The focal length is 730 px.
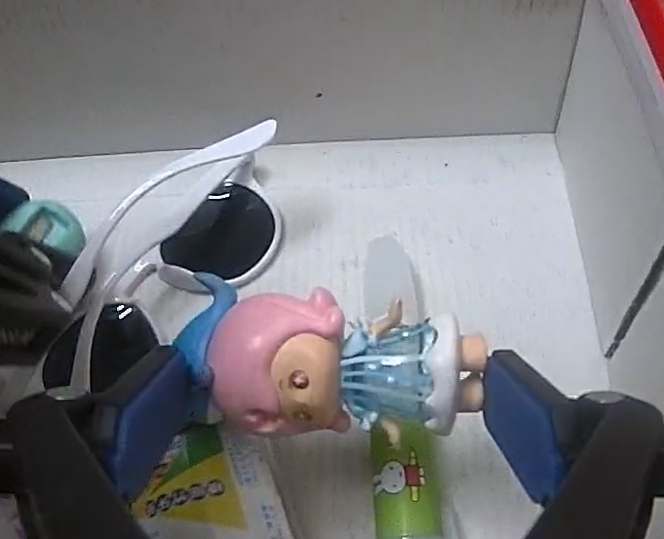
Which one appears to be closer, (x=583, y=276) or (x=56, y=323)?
(x=56, y=323)

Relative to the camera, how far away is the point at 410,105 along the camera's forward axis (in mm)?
268

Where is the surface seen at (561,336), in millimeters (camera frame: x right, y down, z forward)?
(76, 24, 236)

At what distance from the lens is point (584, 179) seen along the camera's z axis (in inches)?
9.61

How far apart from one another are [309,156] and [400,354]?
6.00 inches

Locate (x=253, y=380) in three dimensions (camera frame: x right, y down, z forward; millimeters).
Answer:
(-15, 22, 141)

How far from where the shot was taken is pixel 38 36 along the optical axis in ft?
0.77

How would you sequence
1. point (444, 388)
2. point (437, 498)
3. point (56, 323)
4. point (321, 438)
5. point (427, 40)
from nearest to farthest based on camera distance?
point (444, 388), point (56, 323), point (437, 498), point (321, 438), point (427, 40)

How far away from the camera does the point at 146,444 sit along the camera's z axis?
0.368 feet

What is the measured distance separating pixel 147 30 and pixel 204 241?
0.08 metres

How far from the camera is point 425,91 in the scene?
0.859ft

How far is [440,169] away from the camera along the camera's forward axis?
274mm

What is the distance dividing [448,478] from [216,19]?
166mm

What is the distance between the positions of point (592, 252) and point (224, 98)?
145mm

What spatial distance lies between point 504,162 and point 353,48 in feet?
0.25

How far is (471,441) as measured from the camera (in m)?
0.22

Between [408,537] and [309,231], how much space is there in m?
0.12

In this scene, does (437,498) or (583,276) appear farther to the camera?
(583,276)

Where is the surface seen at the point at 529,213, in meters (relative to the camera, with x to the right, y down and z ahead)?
(0.073, -0.020, 0.262)

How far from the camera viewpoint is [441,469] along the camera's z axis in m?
0.21

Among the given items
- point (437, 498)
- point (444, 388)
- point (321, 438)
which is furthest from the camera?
point (321, 438)

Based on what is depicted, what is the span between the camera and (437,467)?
7.87 inches

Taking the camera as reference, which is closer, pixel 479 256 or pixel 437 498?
pixel 437 498
